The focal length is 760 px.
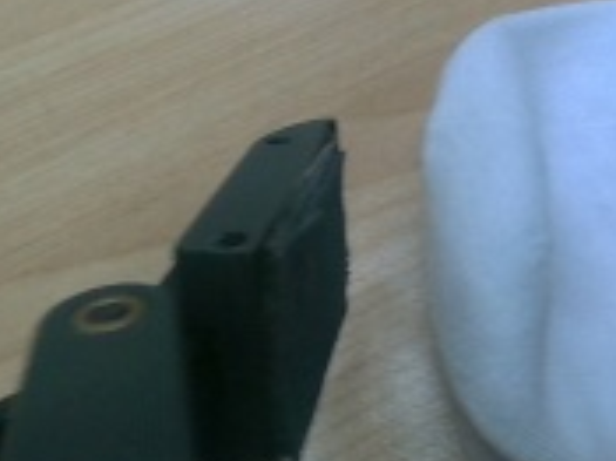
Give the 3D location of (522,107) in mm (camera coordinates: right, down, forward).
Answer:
(36, -21, 124)

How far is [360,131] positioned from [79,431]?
9.1 centimetres

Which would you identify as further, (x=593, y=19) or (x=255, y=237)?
(x=593, y=19)

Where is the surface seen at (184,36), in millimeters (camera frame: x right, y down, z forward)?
(-24, -39, 160)

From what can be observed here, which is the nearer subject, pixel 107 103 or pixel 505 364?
pixel 505 364

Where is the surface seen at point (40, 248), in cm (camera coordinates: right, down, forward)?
(-4.5, 0.3, 14.6)

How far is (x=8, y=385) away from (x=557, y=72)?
4.21 inches

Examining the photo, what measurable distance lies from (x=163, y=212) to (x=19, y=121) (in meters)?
0.04

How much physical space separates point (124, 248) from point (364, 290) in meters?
0.04

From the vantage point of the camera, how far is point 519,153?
0.393 feet

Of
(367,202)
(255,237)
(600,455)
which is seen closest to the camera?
(255,237)

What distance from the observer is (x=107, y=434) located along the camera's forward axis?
65 mm

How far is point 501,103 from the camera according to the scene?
0.12 metres

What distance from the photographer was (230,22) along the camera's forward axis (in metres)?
0.16

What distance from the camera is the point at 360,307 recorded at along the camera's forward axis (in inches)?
5.17

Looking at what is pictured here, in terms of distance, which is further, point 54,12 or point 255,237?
point 54,12

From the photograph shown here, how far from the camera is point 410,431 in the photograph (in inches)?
4.80

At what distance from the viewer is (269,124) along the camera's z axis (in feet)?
0.49

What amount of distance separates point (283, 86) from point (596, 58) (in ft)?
0.20

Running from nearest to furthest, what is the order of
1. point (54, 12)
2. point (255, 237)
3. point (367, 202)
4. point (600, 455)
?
1. point (255, 237)
2. point (600, 455)
3. point (367, 202)
4. point (54, 12)

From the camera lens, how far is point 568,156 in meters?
0.12

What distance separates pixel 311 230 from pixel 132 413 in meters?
0.03

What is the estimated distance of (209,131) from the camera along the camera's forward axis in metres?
0.15
